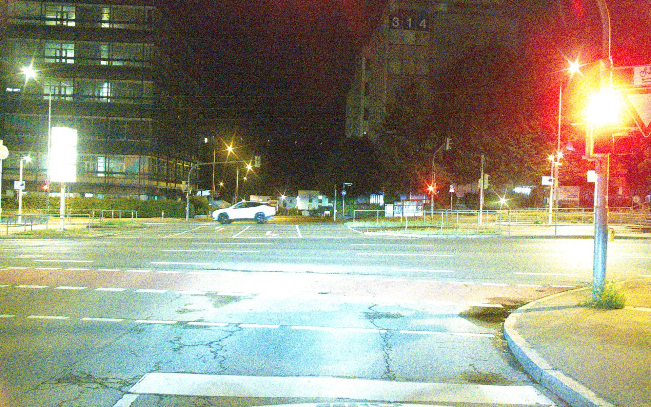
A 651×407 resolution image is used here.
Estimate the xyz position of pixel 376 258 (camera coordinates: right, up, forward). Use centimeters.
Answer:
(134, -160, 1583)

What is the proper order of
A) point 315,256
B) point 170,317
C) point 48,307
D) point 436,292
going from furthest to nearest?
point 315,256
point 436,292
point 48,307
point 170,317

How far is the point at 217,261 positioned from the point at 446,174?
5094 centimetres

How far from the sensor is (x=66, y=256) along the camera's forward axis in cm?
1510

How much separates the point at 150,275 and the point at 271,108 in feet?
68.2

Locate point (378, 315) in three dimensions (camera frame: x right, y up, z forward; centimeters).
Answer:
(69, -158, 785)

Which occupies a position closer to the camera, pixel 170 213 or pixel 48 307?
pixel 48 307

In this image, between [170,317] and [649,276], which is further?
[649,276]

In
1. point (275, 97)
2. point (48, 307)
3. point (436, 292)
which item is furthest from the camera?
point (275, 97)

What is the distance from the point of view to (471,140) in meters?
52.6

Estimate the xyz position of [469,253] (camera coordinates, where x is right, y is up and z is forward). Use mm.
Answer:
(4395, -1610, 17368)

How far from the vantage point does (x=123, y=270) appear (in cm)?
1219

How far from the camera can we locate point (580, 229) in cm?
2864

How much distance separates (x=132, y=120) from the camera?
193ft

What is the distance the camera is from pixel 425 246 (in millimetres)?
19309

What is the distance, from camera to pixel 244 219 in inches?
1576

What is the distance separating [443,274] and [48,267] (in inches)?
357

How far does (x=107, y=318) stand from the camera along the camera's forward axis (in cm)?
712

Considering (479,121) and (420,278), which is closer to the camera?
(420,278)

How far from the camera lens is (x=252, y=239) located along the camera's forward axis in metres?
22.4

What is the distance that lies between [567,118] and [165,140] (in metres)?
41.7

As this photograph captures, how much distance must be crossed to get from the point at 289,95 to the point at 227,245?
10361mm

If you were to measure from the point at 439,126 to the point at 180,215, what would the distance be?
2792 centimetres
